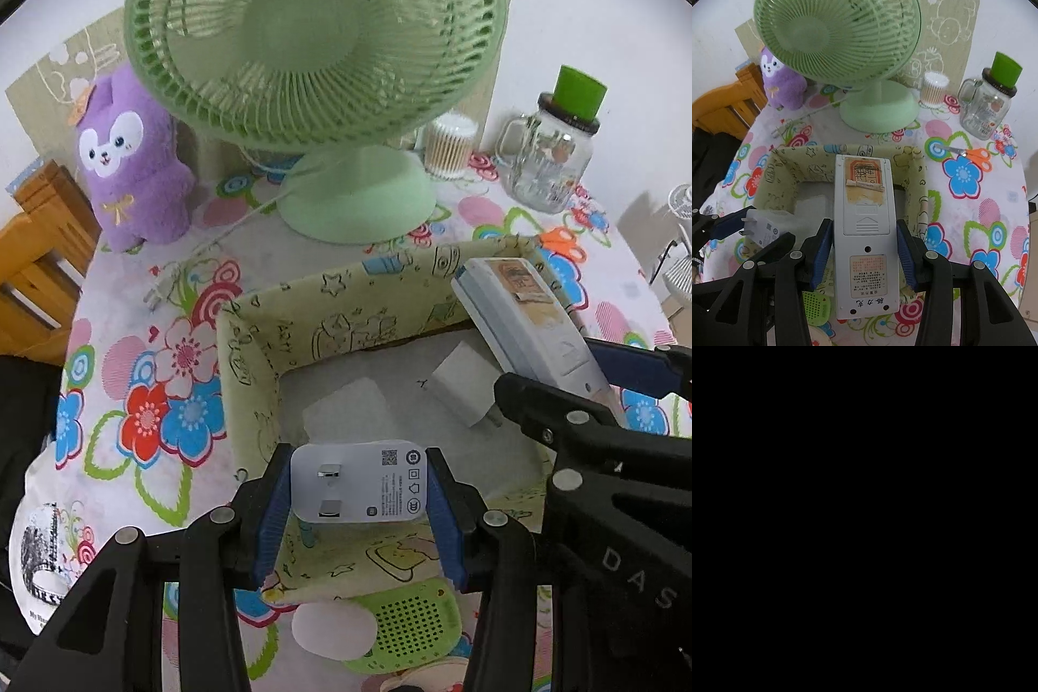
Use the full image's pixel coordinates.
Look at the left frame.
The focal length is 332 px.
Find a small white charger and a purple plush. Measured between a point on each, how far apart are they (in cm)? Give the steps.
Small white charger: at (466, 387), depth ≈ 21.2 cm
Purple plush: at (131, 157), depth ≈ 22.0 cm
Difference across the image ≈ 36.5 cm
Depth difference = 22.0 − 21.2 = 0.8 cm
Total distance = √(difference across the image² + depth difference²) = √(36.5² + 0.8²) = 36.5 cm
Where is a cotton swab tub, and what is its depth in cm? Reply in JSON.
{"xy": [449, 144], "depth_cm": 30.1}
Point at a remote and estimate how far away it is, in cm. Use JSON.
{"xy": [525, 325], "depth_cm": 11.2}
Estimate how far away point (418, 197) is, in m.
0.311
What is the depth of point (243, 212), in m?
0.329
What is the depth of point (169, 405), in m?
0.246
